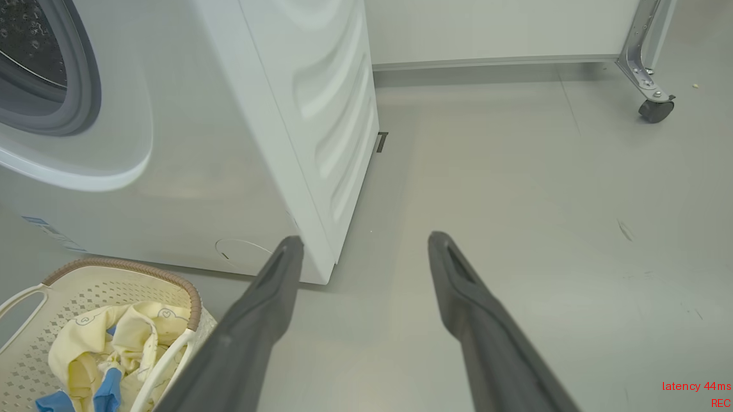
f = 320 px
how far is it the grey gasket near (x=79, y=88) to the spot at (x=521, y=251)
611 millimeters

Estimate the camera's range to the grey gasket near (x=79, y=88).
303 millimeters

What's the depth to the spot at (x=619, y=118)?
700 millimeters

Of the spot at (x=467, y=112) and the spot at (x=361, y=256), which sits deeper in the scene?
The spot at (x=467, y=112)

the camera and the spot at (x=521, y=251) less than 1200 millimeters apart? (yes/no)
Yes

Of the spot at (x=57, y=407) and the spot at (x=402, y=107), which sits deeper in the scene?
The spot at (x=402, y=107)

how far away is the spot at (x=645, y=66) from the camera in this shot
747 millimeters

